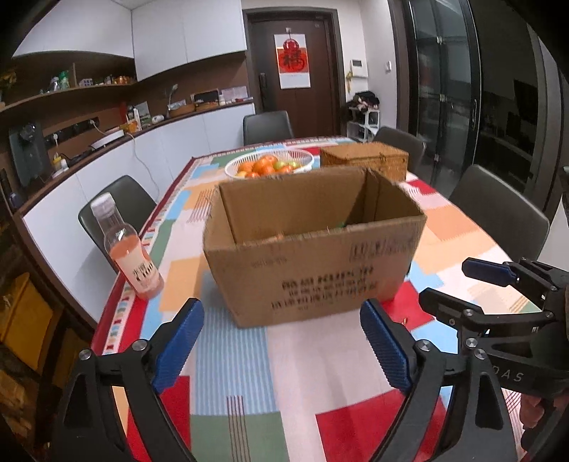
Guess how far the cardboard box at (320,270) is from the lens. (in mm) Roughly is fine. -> About 218 millimetres.
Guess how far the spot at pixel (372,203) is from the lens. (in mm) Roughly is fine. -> About 319 millimetres.
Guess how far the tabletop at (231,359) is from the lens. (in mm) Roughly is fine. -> About 248 millimetres.
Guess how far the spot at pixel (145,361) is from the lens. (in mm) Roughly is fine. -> About 63 millimetres.
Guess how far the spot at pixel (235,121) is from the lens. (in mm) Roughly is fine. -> About 1691 millimetres.
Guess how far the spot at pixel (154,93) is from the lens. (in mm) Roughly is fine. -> About 1543 millimetres.
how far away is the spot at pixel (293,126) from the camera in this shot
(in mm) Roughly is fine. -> Its depth is about 2221 millimetres.
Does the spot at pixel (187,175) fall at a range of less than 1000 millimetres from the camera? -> yes
